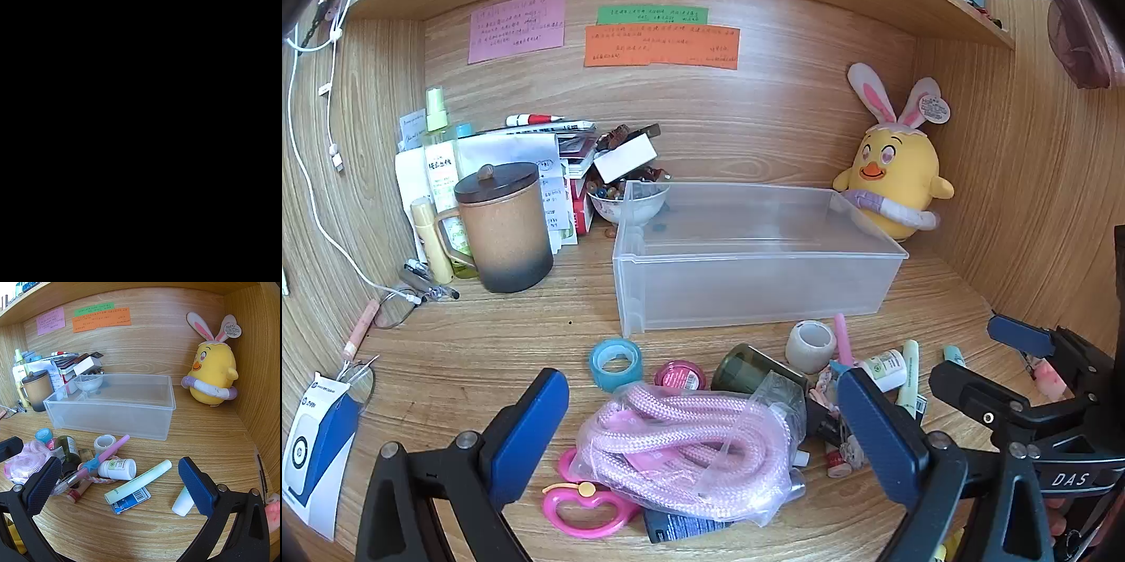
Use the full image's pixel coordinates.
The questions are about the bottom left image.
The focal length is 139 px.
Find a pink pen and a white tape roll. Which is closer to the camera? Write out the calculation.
Pink pen: pixel (98, 462), depth ≈ 18.3 cm
White tape roll: pixel (104, 444), depth ≈ 23.1 cm
Depths: 18.3 < 23.1
Answer: pink pen
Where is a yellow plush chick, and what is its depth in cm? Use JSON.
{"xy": [213, 369], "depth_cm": 25.2}
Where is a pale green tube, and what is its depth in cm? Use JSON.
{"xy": [138, 480], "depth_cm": 16.4}
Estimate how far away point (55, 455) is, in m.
0.19
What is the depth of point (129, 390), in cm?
37.2
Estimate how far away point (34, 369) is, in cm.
38.2
